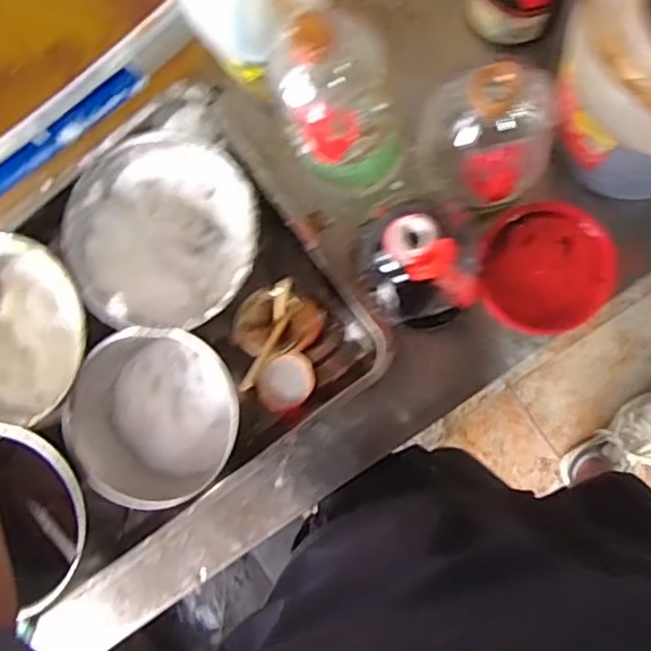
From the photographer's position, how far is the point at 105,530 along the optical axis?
0.783m

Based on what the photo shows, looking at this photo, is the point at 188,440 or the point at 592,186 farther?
the point at 188,440

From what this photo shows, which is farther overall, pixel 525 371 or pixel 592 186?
pixel 525 371

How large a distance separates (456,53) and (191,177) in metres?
0.329

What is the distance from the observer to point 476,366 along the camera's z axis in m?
0.774

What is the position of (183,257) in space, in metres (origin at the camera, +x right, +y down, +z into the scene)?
(-0.158, -0.076, 0.777)

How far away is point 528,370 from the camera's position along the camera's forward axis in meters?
1.467

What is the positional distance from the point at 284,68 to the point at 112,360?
355mm

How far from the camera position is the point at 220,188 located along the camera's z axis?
2.517ft

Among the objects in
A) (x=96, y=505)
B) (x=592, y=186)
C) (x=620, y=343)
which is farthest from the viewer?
(x=620, y=343)

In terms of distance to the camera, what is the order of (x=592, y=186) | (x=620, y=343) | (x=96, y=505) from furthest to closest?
(x=620, y=343)
(x=96, y=505)
(x=592, y=186)

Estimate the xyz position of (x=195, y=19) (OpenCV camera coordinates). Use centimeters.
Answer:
(-11.5, -27.0, 61.1)

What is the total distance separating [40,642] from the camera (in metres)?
0.755

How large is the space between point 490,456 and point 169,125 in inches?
39.58

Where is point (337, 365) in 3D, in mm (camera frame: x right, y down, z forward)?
(14, 44, 768)

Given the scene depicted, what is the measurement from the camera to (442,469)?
0.654m

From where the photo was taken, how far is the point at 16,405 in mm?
753

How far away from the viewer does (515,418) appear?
4.803 ft

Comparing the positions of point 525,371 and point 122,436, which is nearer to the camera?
point 122,436

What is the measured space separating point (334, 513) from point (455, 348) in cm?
22.6

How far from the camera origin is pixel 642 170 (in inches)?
25.82

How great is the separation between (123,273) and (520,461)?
3.332ft

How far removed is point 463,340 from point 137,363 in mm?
365
